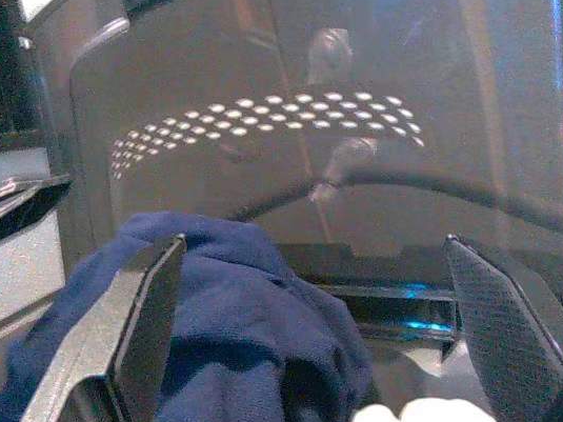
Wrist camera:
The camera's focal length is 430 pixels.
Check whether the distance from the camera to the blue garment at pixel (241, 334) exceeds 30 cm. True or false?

False

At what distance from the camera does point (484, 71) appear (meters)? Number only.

0.250

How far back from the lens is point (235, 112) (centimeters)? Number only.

33.6

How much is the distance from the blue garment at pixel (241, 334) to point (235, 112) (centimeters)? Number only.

21.2

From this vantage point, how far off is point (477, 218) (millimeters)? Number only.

277

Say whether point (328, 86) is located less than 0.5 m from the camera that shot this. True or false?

True

